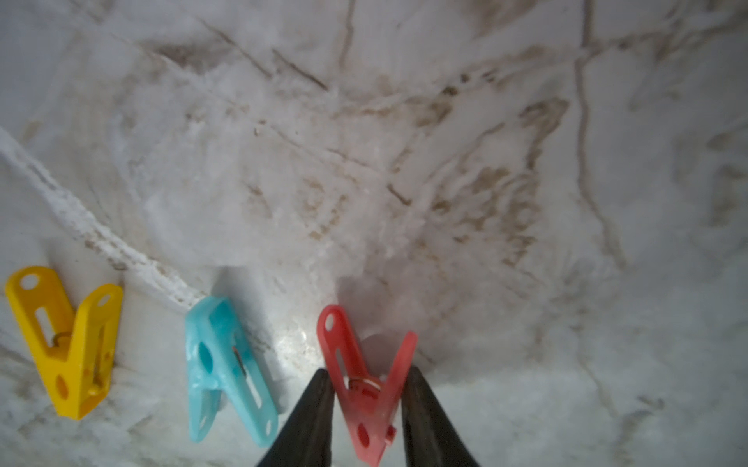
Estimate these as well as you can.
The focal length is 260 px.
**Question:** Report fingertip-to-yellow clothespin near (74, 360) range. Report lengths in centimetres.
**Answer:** Around 10.3 cm, I'd say.

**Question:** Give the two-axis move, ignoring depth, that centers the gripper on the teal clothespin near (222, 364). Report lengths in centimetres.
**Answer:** Slide 4.8 cm to the left and 1.4 cm up.

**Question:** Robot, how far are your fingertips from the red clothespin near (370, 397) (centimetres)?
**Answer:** That's about 0.8 cm.

